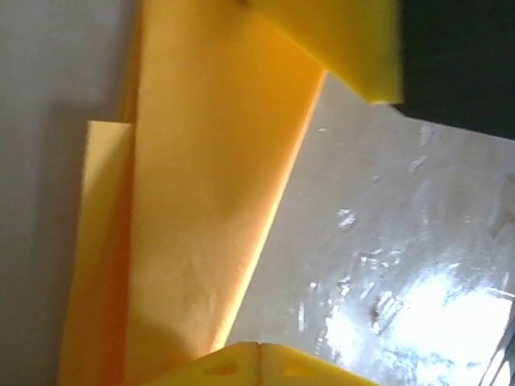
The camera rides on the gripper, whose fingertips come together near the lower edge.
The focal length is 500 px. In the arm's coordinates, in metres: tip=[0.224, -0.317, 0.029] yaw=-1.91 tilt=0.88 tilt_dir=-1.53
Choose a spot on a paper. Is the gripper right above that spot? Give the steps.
Paper: at (200, 194)
Where the gripper would land: (210, 346)
Offset right in the picture ≈ -0.003 m
Offset up in the picture ≈ 0.032 m
Picture right, in the arm's axes = (cos(yaw), sin(yaw)) = (cos(-1.91), sin(-1.91)) = (-0.333, -0.943)
Picture up, in the arm's axes = (-sin(yaw), cos(yaw)) = (0.943, -0.333)
Move = offset right * picture right + offset up * picture up = -0.003 * (-0.333, -0.943) + 0.032 * (0.943, -0.333) = (0.031, -0.008) m
New position = tip + move = (0.224, -0.317) + (0.031, -0.008) = (0.255, -0.325) m
Distance to move = sqrt(0.031^2 + (-0.008)^2) = 0.032 m
Lined up (within 0.02 m)? 0.032 >= 0.02, so no
